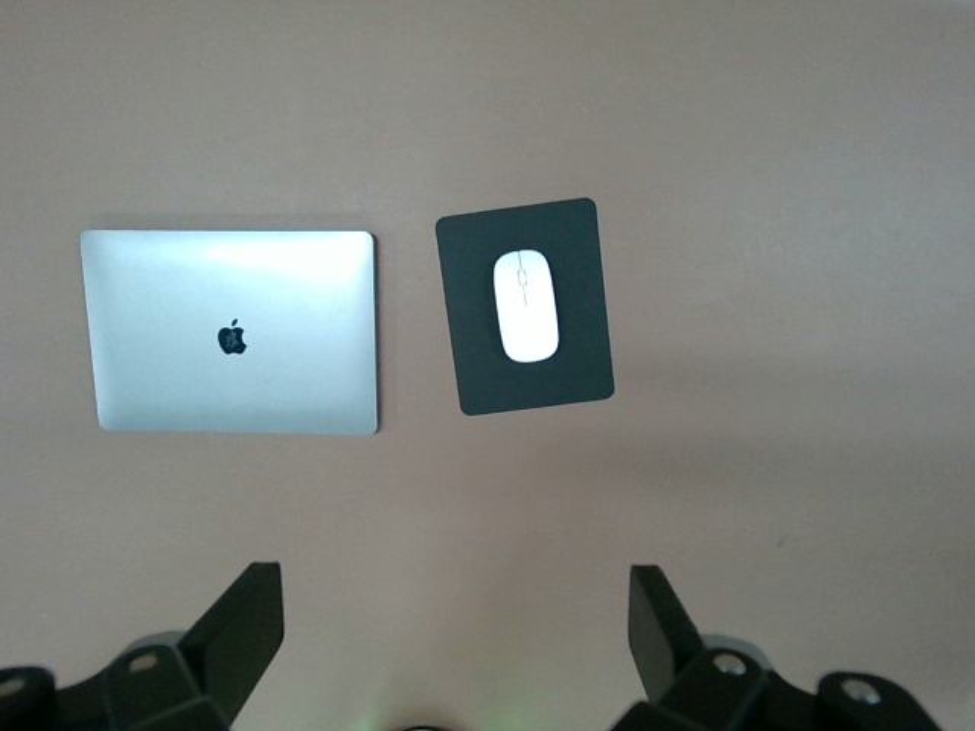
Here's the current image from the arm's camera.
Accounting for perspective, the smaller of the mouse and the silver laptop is the mouse.
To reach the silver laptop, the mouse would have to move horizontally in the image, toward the left.
